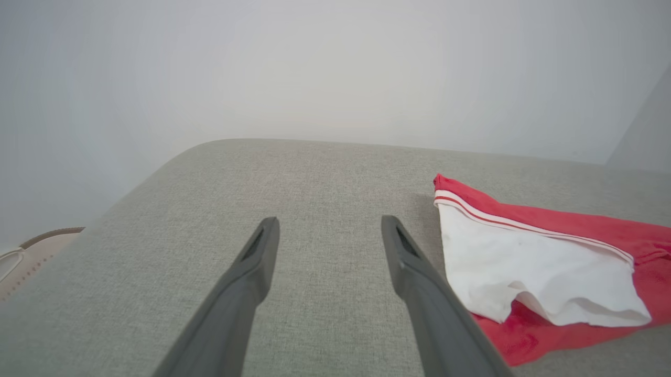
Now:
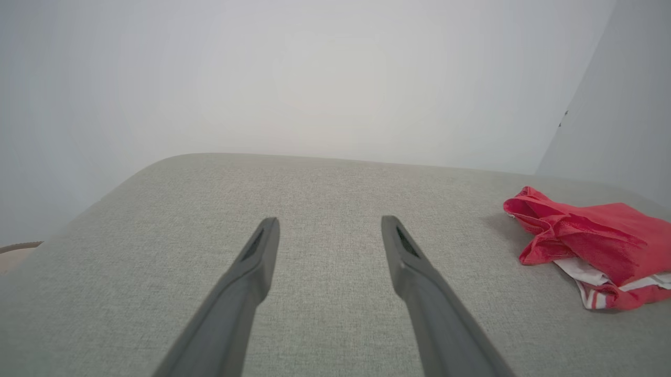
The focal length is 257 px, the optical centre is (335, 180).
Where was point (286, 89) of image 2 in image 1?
[323, 67]
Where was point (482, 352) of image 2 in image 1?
on the gripper
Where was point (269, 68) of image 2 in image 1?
[305, 44]
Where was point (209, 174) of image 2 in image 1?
[244, 163]
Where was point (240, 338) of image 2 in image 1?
on the gripper
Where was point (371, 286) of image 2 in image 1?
hidden
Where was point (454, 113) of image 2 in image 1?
[517, 91]
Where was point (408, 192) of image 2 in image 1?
[473, 188]
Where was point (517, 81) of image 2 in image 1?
[597, 53]
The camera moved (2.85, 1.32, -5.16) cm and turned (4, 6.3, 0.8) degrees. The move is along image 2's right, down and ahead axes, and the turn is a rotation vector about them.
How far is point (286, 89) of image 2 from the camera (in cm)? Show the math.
Match in image 1: (323, 67)
Lens distortion: small
Corrected for the turn = (323, 67) rotated by (-4, -6.3, -0.8) degrees = (294, 87)
Disparity in x = 294 - 286 = 8 px, too small to triangulate
Depth by eye ≈ 62.8 cm
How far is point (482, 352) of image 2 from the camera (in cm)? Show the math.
Match in image 1: it moves with the camera, so can't triangulate
Depth by eye ≈ 5.2 cm
